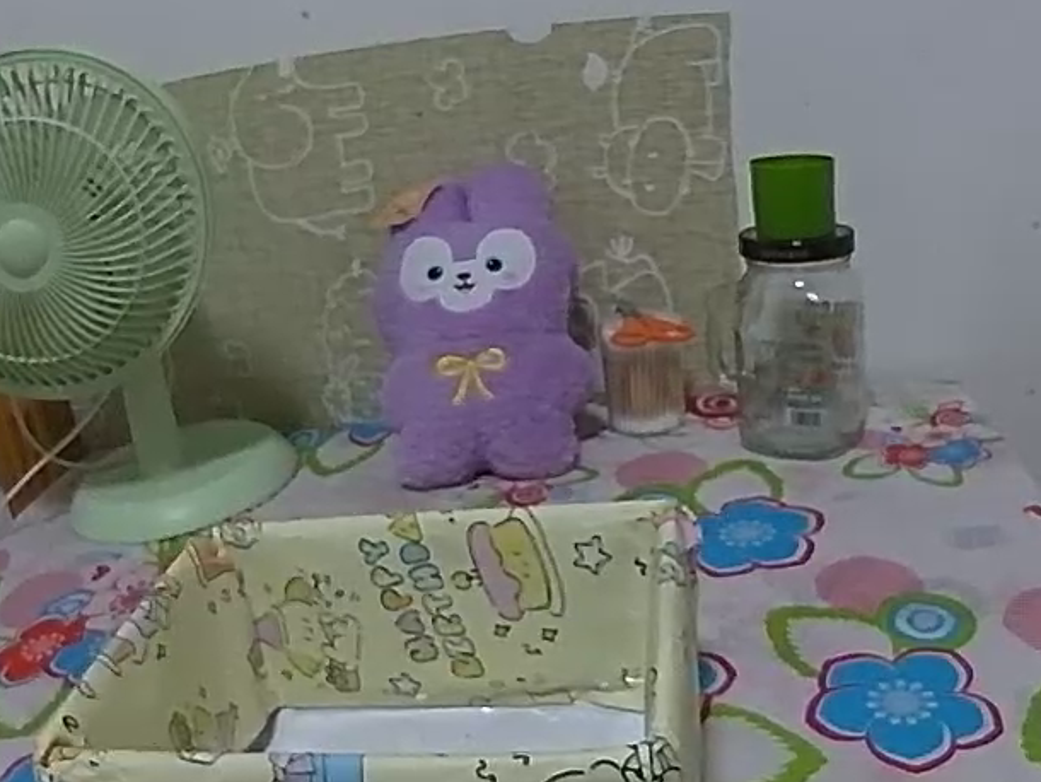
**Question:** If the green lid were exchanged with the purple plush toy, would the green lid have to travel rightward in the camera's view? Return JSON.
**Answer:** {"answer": "no"}

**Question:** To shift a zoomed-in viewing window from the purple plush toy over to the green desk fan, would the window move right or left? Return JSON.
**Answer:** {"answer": "left"}

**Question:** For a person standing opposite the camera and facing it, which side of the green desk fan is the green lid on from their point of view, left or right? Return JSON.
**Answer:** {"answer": "left"}

